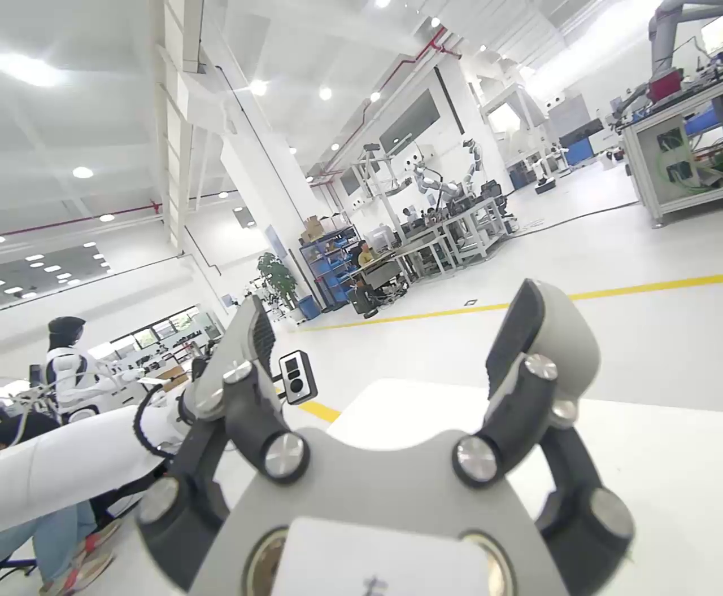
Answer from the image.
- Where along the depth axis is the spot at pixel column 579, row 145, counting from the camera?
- 555.2 centimeters, roughly.
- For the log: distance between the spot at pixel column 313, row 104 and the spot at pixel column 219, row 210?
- I'd say 391.4 centimeters.
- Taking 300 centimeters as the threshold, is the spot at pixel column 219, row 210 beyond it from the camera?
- Yes
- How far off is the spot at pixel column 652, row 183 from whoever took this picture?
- It's 212.6 centimeters away.
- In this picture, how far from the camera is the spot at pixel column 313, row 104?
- The camera is 600.1 centimeters from the spot at pixel column 313, row 104.
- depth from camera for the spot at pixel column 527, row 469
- The depth is 31.8 centimeters.
